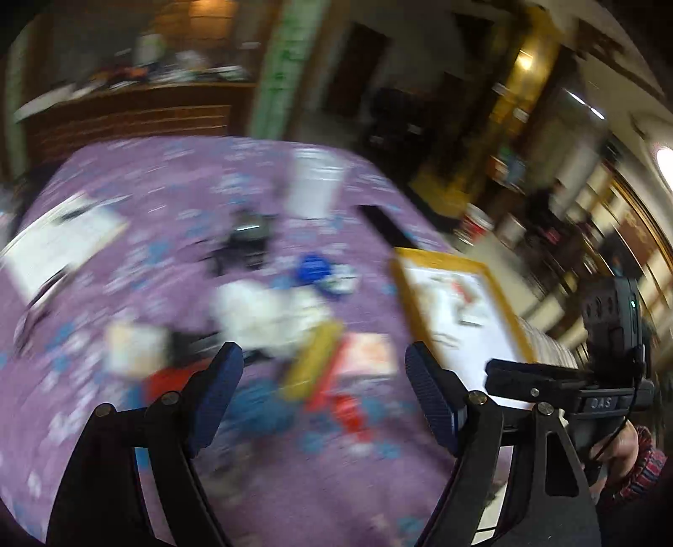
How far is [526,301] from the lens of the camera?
7.023 feet

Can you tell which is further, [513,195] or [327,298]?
[513,195]

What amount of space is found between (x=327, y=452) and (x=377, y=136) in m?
3.618

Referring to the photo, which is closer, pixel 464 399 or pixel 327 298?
pixel 464 399

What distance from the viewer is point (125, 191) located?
354 millimetres

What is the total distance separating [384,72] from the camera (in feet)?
11.568

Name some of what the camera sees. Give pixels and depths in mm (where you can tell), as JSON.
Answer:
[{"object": "purple flowered tablecloth", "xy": [139, 189], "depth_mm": 367}, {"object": "blue-and-white packet", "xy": [322, 274], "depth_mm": 344}, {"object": "white sheet", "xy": [59, 244]}, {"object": "white cup", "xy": [313, 185], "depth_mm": 408}, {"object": "yellow-rimmed tray", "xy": [497, 292], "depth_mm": 437}]

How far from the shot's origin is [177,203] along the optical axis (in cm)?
37.8

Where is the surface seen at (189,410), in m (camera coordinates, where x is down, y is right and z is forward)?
(0.042, -0.042, 0.066)

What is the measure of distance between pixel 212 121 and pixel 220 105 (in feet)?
0.285

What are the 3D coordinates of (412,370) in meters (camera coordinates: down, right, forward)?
(0.040, 0.038, 0.100)

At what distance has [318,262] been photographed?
35.6 cm

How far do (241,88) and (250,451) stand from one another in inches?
49.33

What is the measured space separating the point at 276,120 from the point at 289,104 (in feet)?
0.378

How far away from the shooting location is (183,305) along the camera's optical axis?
270 millimetres

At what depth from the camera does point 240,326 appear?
0.723ft

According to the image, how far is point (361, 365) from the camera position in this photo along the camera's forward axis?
0.268m

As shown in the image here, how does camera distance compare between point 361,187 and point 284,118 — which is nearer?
point 361,187
